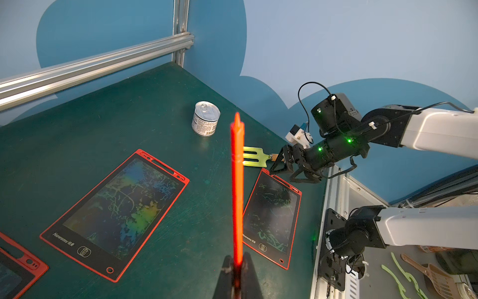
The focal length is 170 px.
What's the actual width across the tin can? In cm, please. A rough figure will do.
7 cm
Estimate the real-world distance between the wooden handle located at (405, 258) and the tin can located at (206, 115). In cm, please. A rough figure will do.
73 cm
